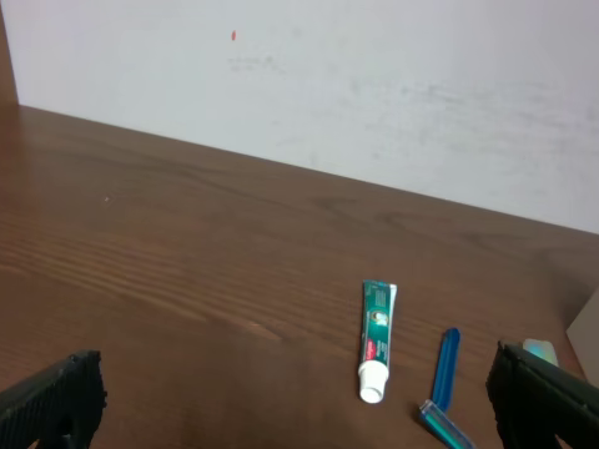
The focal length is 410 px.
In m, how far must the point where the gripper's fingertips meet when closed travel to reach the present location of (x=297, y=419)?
0.199

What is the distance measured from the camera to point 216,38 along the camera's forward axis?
555mm

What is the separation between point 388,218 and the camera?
532 mm

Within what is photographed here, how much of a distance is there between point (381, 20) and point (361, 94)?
3.67 inches

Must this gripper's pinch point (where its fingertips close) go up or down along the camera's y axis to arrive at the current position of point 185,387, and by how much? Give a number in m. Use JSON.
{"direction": "down", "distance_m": 0.078}

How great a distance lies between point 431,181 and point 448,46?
18.5cm

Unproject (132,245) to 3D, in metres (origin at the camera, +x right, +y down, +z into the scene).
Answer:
(-0.165, 0.020, 0.396)

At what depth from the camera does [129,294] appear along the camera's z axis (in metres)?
0.338

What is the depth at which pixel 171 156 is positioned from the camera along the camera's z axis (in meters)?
0.581

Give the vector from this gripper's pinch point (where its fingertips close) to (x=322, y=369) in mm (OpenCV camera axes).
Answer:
(21, 77, 213)

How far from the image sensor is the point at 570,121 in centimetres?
53.4

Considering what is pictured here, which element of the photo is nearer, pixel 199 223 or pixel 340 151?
pixel 199 223

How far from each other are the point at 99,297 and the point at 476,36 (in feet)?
1.687

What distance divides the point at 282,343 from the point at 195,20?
0.456 meters

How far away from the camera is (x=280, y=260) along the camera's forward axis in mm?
417

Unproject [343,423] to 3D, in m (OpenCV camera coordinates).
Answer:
(0.030, 0.134, 0.273)

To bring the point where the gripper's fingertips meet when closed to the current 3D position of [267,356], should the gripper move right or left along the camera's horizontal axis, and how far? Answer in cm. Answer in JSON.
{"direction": "left", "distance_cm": 2.1}

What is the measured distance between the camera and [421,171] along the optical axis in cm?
60.1

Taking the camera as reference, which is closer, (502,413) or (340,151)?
(502,413)

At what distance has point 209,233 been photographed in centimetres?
43.5

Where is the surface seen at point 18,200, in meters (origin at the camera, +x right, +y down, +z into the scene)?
(-0.304, -0.026, 0.427)

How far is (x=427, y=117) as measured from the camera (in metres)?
0.561

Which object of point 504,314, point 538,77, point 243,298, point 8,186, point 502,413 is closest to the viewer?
point 502,413

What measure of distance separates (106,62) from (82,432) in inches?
25.09

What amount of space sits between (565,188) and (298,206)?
1.258 ft

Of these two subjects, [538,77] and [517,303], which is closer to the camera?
[517,303]

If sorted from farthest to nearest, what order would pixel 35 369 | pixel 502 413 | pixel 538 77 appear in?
pixel 538 77 → pixel 35 369 → pixel 502 413
